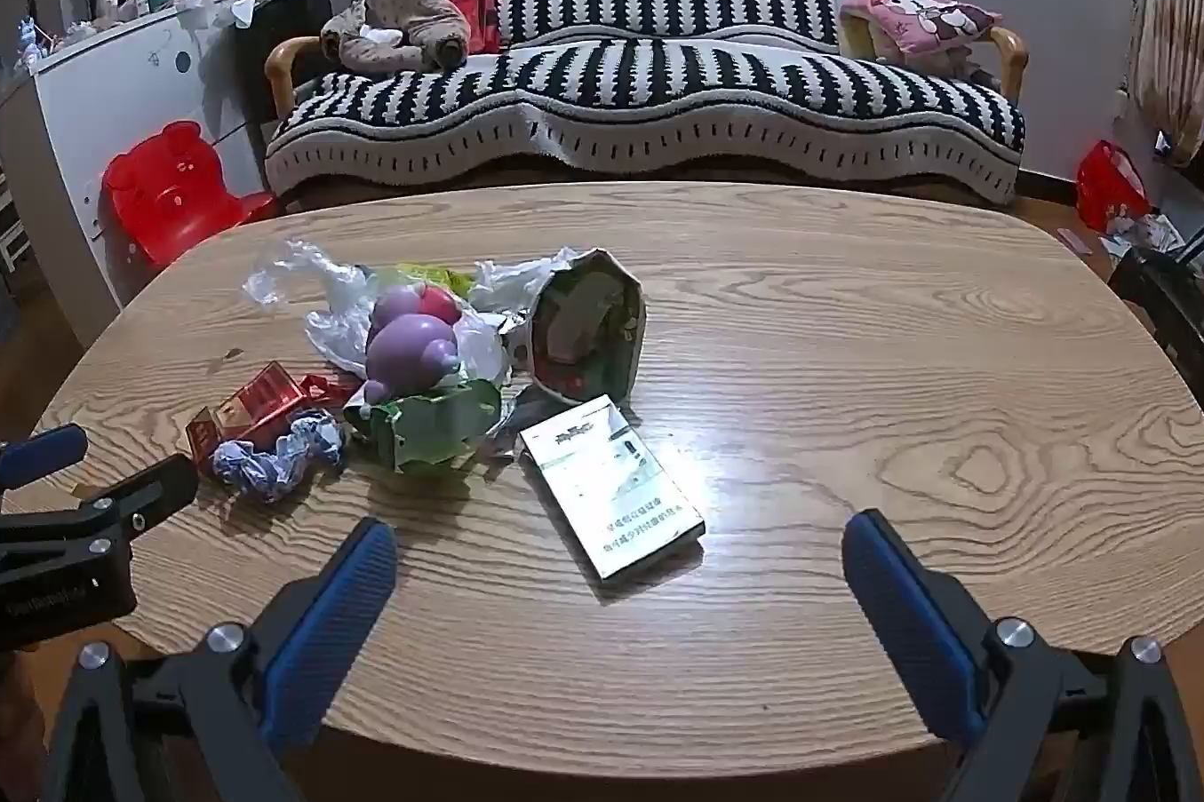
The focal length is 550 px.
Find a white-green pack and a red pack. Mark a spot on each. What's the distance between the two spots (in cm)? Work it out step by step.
White-green pack: pixel (612, 486), depth ≈ 27.4 cm
Red pack: pixel (249, 404), depth ≈ 31.4 cm
Offset in the image plane ≈ 25.4 cm
Depth offset = 31.4 - 27.4 = 4.0 cm
Total distance = √(offset in the image plane² + depth offset²) = √(25.4² + 4.0²) = 25.7 cm
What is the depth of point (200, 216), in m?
1.008
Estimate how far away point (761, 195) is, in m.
0.546
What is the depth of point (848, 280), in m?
0.426
